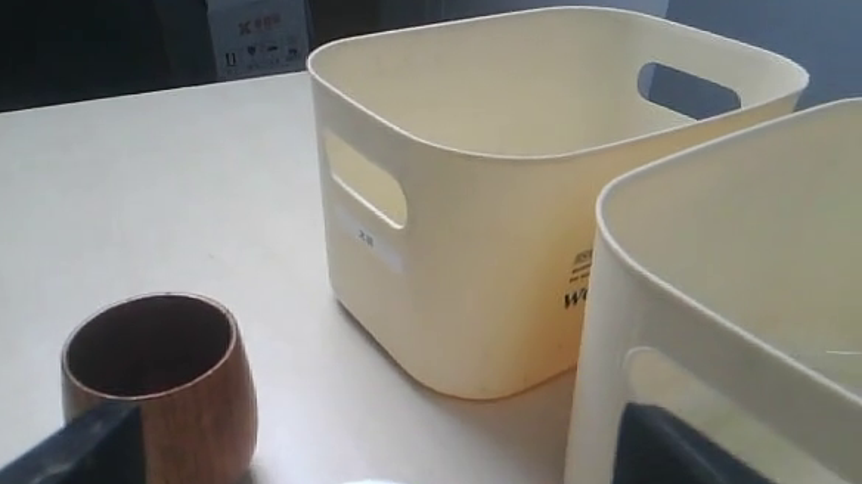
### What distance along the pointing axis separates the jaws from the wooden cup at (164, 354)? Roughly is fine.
19 cm

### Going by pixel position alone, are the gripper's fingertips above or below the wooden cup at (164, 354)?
below

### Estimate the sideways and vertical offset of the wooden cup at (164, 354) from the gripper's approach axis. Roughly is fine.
10 cm to the left, 8 cm down

